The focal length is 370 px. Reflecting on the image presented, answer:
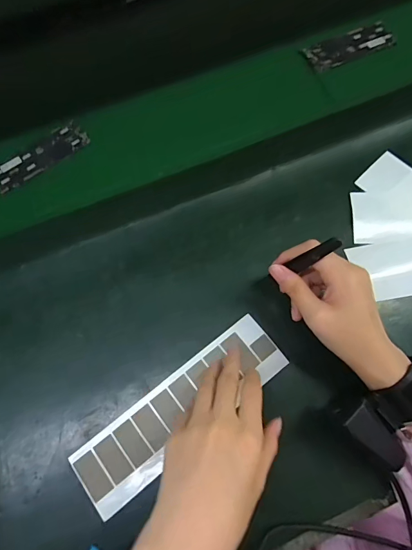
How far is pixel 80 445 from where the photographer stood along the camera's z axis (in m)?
0.343

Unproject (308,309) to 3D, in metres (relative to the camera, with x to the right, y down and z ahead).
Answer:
(0.086, 0.029, 0.305)

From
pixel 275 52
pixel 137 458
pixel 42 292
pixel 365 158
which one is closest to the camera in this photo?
pixel 137 458

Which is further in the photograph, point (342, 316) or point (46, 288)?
point (46, 288)

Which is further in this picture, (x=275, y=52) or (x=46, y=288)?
(x=275, y=52)

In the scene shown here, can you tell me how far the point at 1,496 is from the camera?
33.2cm

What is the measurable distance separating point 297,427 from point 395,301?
0.165 m

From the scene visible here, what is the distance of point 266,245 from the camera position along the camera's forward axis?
1.332ft

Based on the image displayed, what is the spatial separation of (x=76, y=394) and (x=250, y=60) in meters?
0.513

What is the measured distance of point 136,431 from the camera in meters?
0.346

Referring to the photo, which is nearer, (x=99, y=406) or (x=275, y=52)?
(x=99, y=406)

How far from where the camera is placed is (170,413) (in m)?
0.351

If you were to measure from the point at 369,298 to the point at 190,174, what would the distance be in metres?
0.237

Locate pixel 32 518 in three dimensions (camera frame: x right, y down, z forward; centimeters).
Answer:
(-15.5, 21.7, 32.6)

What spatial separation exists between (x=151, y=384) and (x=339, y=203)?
0.927 ft

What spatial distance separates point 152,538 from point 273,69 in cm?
54.5

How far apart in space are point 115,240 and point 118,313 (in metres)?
0.079

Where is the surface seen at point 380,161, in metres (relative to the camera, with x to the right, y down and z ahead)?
(0.208, -0.135, 0.436)

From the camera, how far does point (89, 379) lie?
0.362m

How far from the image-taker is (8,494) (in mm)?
332

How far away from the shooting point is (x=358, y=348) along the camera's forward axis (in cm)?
29.8

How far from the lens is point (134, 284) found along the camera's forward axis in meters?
0.381

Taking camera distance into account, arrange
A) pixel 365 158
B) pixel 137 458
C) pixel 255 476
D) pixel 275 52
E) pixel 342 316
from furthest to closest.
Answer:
pixel 275 52 > pixel 365 158 > pixel 137 458 > pixel 342 316 > pixel 255 476
